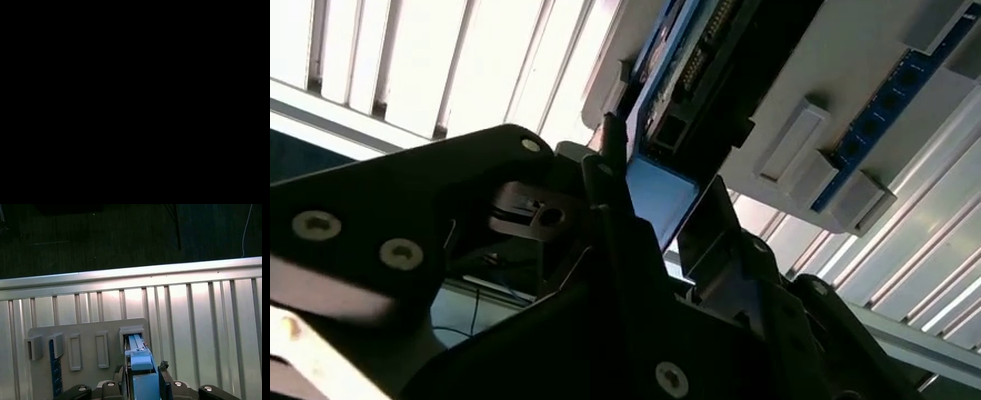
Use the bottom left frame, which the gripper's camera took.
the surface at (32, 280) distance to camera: 28.2 cm
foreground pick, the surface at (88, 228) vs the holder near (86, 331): the holder near (86, 331)
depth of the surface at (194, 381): 28.5 cm
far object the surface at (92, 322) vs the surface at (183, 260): the surface at (183, 260)
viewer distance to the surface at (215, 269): 28.9 cm
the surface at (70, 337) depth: 26.5 cm
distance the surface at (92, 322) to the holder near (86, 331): 1.8 cm
